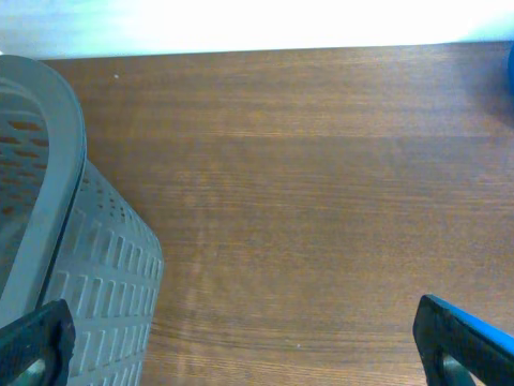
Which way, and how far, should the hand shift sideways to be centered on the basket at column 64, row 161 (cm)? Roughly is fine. left by 9
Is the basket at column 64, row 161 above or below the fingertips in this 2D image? above
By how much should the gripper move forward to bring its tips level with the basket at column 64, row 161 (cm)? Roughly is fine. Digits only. 10
